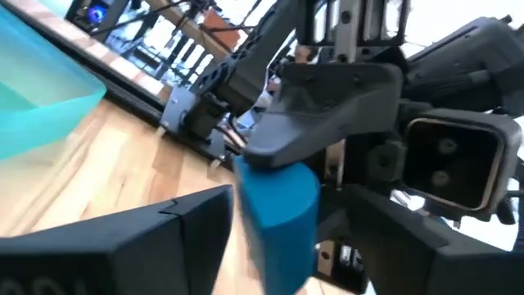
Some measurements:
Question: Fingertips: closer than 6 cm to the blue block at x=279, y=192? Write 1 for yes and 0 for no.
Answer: 1

